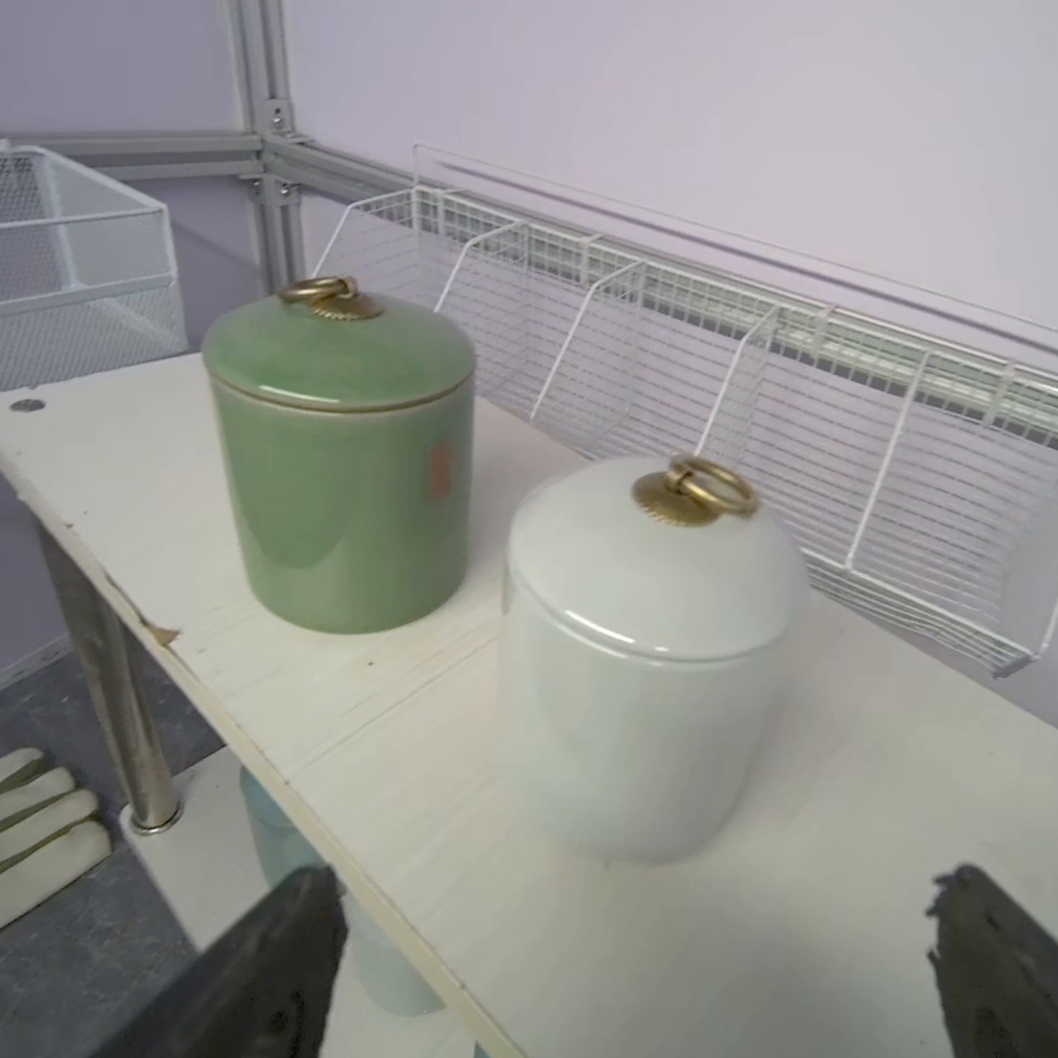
the glossy green ceramic canister at (338, 370) measured width (inches)	3
range to the glossy green ceramic canister at (338, 370) (inches)	8
